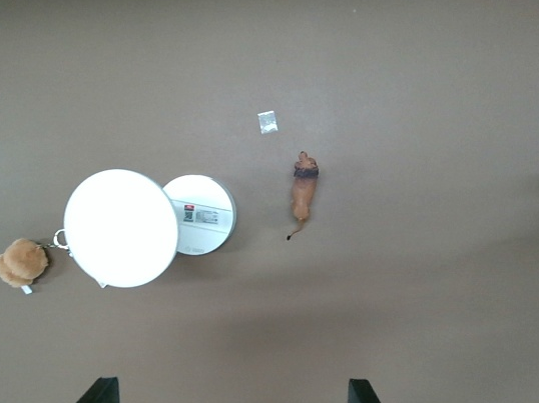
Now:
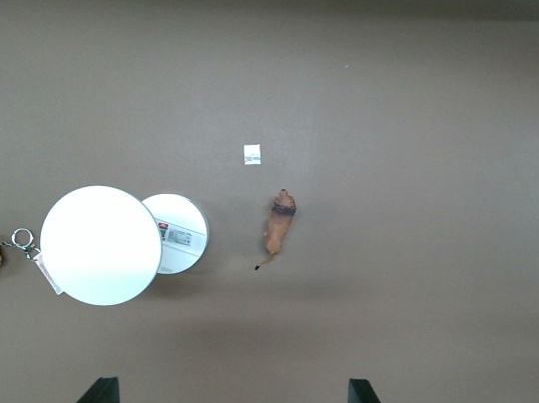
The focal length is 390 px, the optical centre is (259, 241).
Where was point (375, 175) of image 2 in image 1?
[401, 123]
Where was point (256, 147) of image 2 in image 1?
[271, 114]
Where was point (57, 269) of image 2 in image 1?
[84, 257]
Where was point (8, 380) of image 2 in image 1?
[72, 372]
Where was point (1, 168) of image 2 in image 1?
[34, 175]
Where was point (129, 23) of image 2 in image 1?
[128, 11]
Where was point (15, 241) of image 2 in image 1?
[58, 242]
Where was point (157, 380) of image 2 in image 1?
[206, 360]
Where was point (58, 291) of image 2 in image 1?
[102, 285]
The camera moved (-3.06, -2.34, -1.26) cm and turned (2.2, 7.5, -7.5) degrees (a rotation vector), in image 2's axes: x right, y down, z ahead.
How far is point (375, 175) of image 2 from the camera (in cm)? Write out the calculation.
Same point in image 1: (401, 123)
Lens distortion: small
Corrected for the turn = (401, 123) rotated by (-2.2, -7.5, 7.5) degrees = (357, 159)
Disparity in x = 357 - 375 = -18 px
Pixels from centre = 357 - 259 = 98 px
Depth = (focal length · move right - pixels from centre · move ahead) / disparity = (390 · (-3.06) - 98 · (-1.26)) / (-18) = (-1193.4 - (-123.48)) / (-18) = -1069.92 / (-18) = 59.4 cm
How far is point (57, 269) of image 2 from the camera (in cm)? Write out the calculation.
Same point in image 1: (84, 257)
Lens distortion: small
Corrected for the turn = (84, 257) rotated by (-2.2, -7.5, 7.5) degrees = (17, 246)
Disparity in x = 17 - 57 = -40 px
Pixels from centre = 17 - 259 = -242 px
Depth = (focal length · move right - pixels from centre · move ahead) / disparity = (390 · (-3.06) - (-242) · (-1.26)) / (-40) = (-1193.4 - 304.92) / (-40) = -1498.32 / (-40) = 37.5 cm
